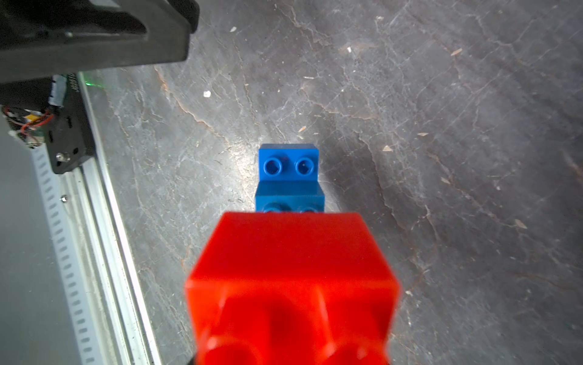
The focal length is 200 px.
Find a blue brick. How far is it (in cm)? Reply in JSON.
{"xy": [278, 195], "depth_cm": 9.3}
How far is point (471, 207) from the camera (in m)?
0.136
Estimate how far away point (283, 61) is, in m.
0.174
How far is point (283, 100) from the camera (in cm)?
17.4
